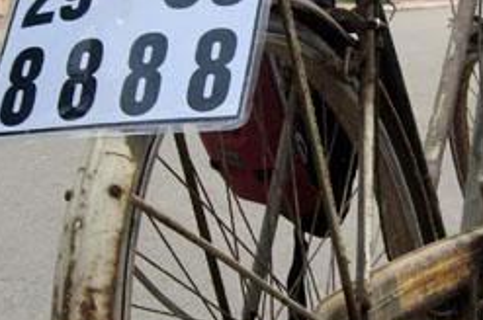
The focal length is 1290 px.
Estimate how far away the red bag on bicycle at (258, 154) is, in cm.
232.6
